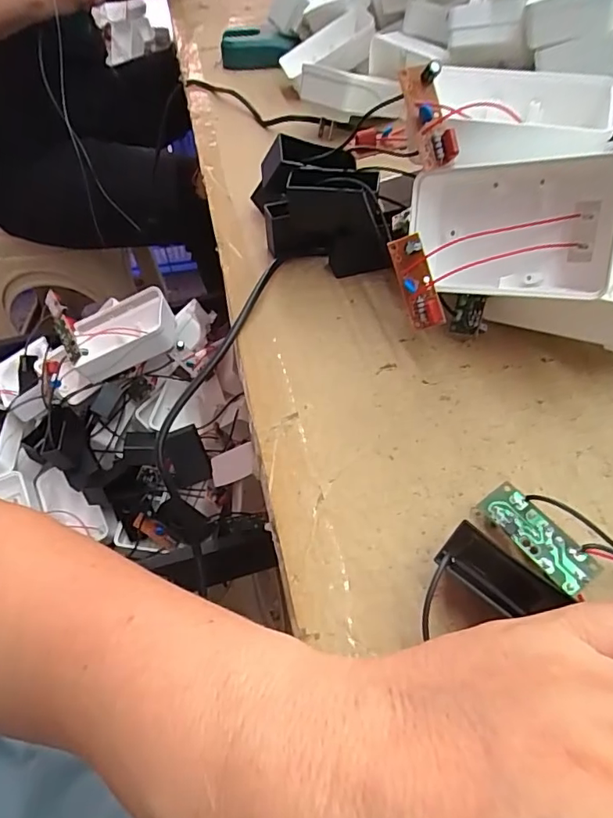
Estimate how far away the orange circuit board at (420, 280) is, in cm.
25.0
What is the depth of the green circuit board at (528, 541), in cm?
19.1
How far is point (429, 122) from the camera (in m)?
0.22
